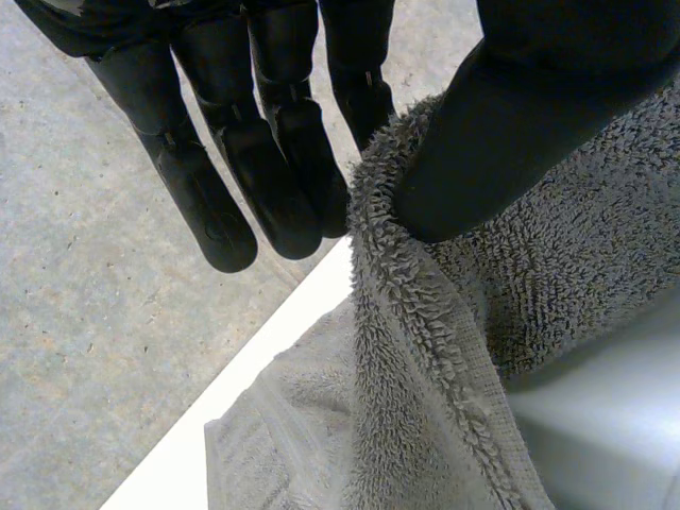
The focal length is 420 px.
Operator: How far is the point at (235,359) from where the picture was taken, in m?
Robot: 0.594 m from the camera.
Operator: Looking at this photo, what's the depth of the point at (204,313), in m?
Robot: Around 0.593 m.
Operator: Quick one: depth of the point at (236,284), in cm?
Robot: 61.4 cm, roughly.
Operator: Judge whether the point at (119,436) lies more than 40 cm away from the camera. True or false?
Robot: True
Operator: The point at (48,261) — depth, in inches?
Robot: Close to 20.4 in.
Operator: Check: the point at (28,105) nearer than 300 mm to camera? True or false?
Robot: False
